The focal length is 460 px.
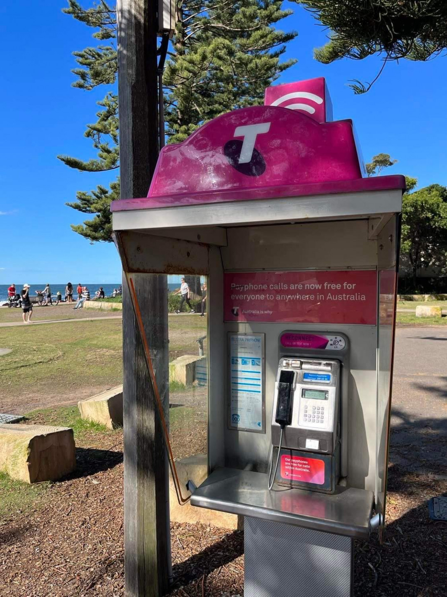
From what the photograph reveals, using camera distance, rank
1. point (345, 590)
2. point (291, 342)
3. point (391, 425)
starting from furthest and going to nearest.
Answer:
point (391, 425) → point (291, 342) → point (345, 590)

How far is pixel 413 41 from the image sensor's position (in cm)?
239

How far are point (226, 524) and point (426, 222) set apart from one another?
20506 millimetres

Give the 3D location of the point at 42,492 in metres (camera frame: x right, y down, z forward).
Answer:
(-1.35, 1.45, 3.43)

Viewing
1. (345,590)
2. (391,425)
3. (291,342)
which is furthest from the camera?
(391,425)

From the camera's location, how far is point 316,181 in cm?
166

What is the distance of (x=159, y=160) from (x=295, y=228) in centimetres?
79

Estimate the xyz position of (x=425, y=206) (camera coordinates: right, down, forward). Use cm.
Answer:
(882, -402, 2012)

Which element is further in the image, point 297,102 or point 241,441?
point 241,441

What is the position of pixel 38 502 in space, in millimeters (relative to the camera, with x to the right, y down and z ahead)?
(-1316, 1455, 3283)

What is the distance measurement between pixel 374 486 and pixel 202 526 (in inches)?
50.8

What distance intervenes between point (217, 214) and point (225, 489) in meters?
1.39

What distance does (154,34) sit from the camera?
2289mm

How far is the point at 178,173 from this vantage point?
1.84 m

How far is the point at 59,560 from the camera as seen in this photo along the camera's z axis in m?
2.64

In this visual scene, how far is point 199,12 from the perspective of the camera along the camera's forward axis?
41.4 feet

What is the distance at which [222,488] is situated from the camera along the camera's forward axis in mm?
2271

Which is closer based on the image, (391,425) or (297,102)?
(297,102)

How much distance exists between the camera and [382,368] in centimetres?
205

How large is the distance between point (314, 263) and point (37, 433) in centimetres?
256

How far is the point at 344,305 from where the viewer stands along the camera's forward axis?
224cm

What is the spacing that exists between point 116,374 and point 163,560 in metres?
5.30
